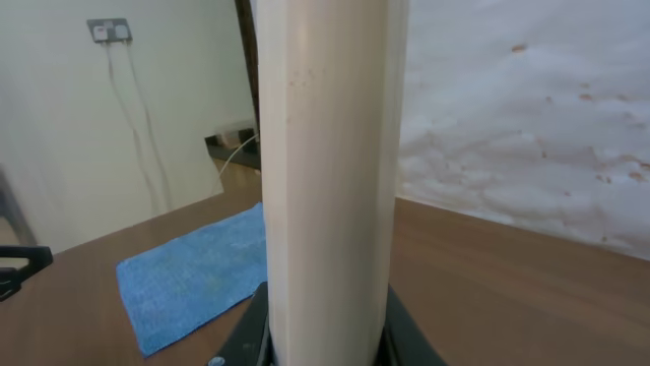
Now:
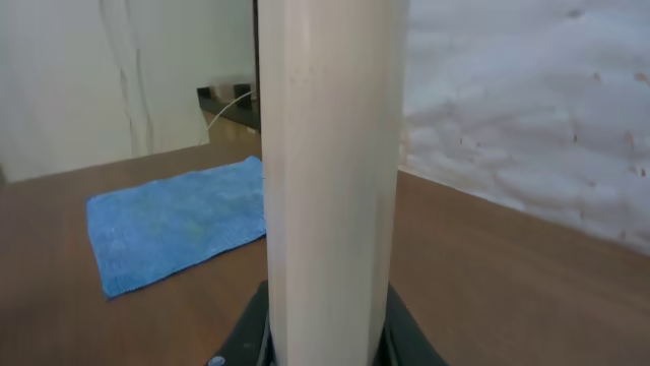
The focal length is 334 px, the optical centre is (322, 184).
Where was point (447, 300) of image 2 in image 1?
[442, 323]
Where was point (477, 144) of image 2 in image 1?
[462, 168]
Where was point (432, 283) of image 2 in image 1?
[428, 308]
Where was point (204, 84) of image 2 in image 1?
[211, 133]
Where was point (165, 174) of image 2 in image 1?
[183, 230]
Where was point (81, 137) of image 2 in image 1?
[104, 200]
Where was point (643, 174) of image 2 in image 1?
[609, 181]
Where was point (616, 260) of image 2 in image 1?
[600, 264]
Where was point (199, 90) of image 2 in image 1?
[207, 140]
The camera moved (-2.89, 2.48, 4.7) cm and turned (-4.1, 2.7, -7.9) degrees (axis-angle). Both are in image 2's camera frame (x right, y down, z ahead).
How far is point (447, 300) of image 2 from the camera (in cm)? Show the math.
In image 1: (442, 323)
Lens distortion: small
With the camera's turn undone = (442, 323) rotated by (4.1, -2.7, 7.9) degrees = (404, 307)
Disparity in x = 404 - 447 = -43 px
Pixels from centre = 404 - 322 = 82 px
Depth = (focal length * move right - pixels from centre * move ahead) / disparity = (334 * (-2.89) - 82 * 4.7) / (-43) = (-965.26 - 385.4) / (-43) = -1350.66 / (-43) = 31.4 cm
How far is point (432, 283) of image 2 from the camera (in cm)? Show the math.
In image 1: (428, 308)
Lens distortion: small
With the camera's turn undone = (428, 308) rotated by (4.1, -2.7, 7.9) degrees = (393, 292)
Disparity in x = 393 - 432 = -39 px
Pixels from centre = 393 - 322 = 71 px
Depth = (focal length * move right - pixels from centre * move ahead) / disparity = (334 * (-2.89) - 71 * 4.7) / (-39) = (-965.26 - 333.7) / (-39) = -1298.96 / (-39) = 33.3 cm
